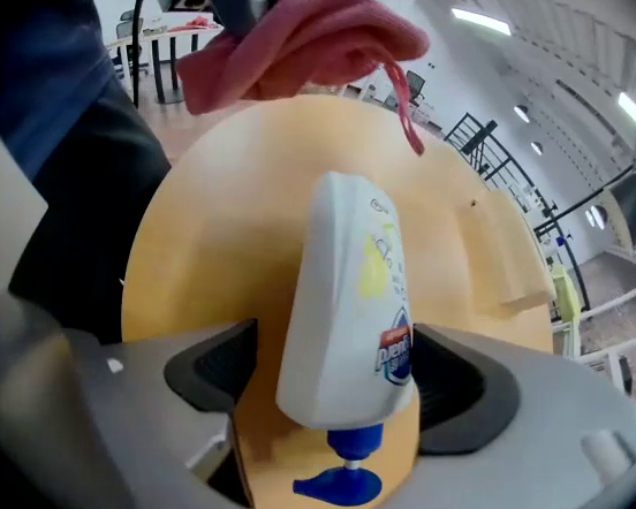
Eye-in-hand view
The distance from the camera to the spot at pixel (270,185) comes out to seventeen centimetres.
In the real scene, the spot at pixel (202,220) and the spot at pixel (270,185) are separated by seven centimetres, point to point.
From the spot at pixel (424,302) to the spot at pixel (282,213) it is seventeen centimetres.
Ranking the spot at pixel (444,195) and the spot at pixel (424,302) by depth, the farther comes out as the spot at pixel (444,195).
